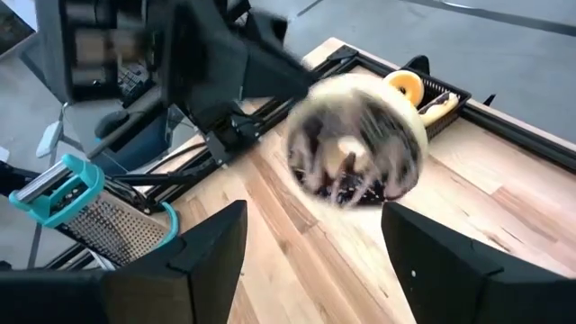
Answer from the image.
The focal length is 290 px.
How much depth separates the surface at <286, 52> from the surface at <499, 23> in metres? 1.73 m
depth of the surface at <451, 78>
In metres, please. 1.78 m
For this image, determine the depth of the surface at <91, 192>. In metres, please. 0.49 m
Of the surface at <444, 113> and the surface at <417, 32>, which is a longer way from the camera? the surface at <417, 32>
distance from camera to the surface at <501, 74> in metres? 1.66 m
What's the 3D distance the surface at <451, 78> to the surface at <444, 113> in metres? 1.56 m
